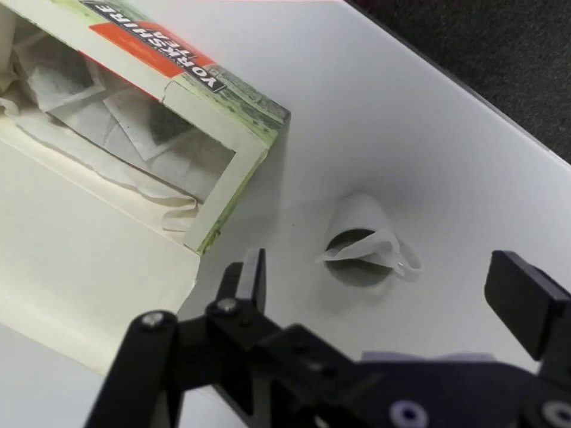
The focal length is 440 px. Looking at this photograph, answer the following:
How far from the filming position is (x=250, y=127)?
339 mm

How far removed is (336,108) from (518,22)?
104.5 cm

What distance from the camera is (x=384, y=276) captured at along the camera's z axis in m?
0.427

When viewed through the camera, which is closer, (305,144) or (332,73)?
(332,73)

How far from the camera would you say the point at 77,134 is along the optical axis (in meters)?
0.430

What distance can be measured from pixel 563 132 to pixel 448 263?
3.604ft

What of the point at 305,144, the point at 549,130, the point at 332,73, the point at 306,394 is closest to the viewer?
the point at 306,394

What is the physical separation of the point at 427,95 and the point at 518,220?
17.1 centimetres

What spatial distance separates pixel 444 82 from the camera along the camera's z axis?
0.412 m

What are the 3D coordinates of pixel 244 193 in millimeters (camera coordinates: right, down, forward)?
(-47, -24, 504)

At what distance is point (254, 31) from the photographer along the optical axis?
1.385 feet

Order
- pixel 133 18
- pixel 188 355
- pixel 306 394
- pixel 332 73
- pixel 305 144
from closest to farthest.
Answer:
pixel 306 394, pixel 188 355, pixel 133 18, pixel 332 73, pixel 305 144

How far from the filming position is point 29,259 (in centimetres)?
40.5

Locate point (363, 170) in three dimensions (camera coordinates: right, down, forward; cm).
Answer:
(8.4, -4.7, 46.6)

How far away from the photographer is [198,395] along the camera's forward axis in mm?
671

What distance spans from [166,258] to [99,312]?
81 millimetres

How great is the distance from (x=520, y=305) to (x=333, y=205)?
35.3 cm

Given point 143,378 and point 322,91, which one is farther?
point 322,91

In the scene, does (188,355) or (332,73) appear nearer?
(188,355)

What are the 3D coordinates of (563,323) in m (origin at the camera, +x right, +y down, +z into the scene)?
(0.071, 0.028, 0.109)

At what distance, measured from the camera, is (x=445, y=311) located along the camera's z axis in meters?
0.532

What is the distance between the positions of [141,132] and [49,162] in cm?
8.3

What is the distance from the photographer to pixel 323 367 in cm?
8.7
